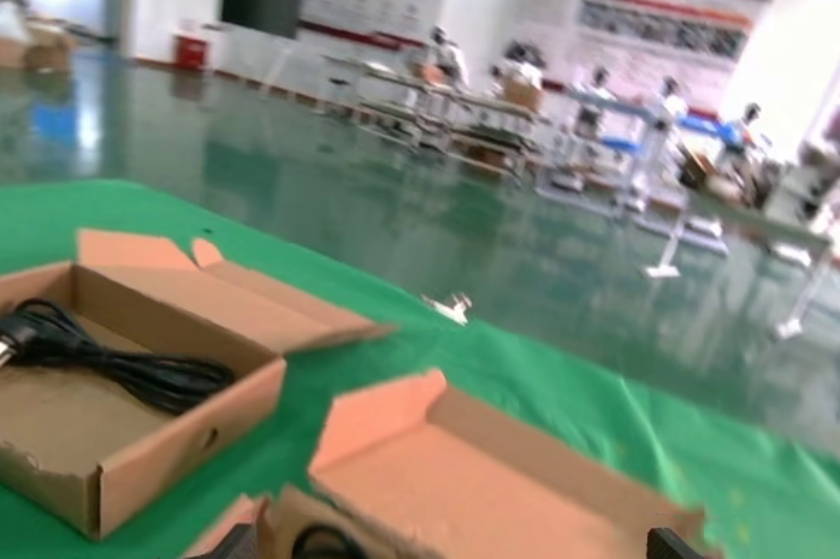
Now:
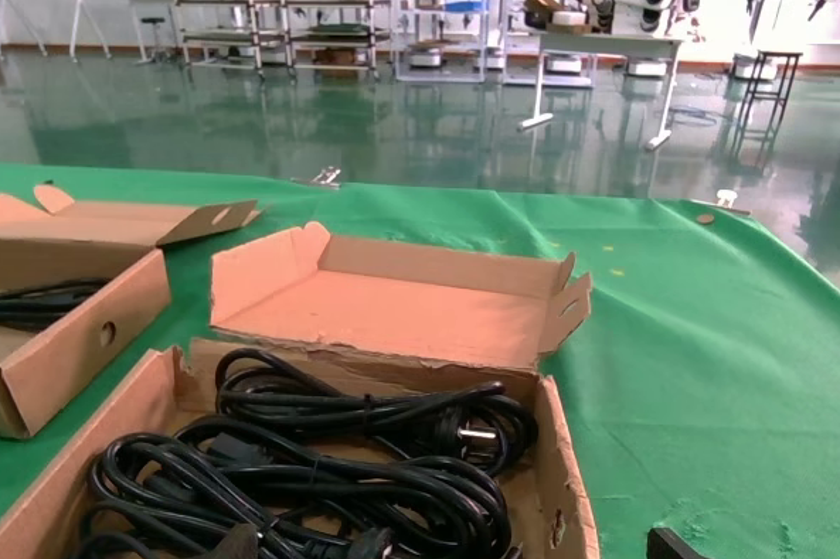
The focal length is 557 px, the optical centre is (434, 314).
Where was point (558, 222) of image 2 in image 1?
[684, 442]
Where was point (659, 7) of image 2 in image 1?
[820, 202]
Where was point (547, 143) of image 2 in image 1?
[663, 294]
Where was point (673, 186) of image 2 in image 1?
[787, 377]
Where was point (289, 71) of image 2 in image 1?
[440, 156]
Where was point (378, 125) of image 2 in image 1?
[503, 227]
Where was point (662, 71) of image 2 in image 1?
[805, 259]
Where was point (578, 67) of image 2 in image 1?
[716, 230]
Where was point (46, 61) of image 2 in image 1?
[240, 91]
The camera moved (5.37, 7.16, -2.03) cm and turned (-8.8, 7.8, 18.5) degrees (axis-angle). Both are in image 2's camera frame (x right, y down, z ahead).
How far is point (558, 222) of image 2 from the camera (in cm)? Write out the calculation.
In image 1: (684, 442)
Lens distortion: small
Corrected for the turn = (684, 442) rotated by (8.8, -7.8, -18.5) degrees = (608, 283)
Shift in y = 283 - 222 = 61 px
Pixels from centre = 283 - 314 = -31 px
Depth = (focal length * move down - pixels from centre * move ahead) / shift = (557 * 7.16 - (-31) * (-2.03)) / 61 = (3988.12 - 62.93) / 61 = 3925.19 / 61 = 64.3 cm
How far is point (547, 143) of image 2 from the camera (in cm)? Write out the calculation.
In image 1: (663, 294)
Lens distortion: small
Corrected for the turn = (663, 294) rotated by (8.8, -7.8, -18.5) degrees = (553, 152)
Shift in y = 152 - 143 = 9 px, too small to triangulate
Depth ~ 321.2 cm
